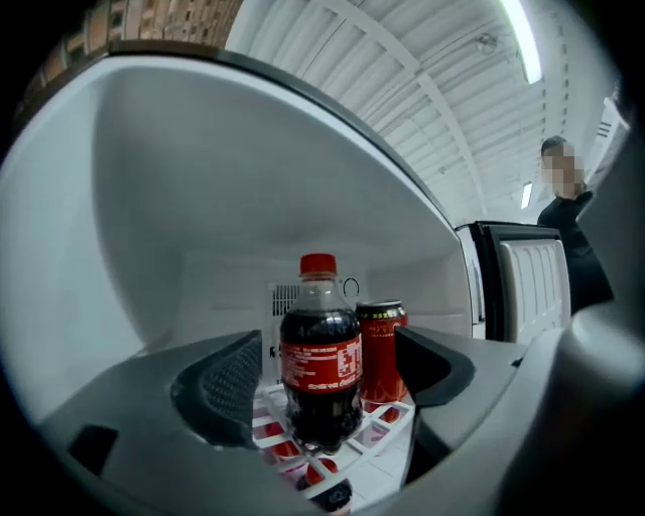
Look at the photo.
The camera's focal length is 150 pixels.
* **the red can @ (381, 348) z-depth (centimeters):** 13.2
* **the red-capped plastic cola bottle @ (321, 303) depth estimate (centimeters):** 10.2
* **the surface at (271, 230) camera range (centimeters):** 12.4
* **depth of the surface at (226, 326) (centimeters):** 17.0
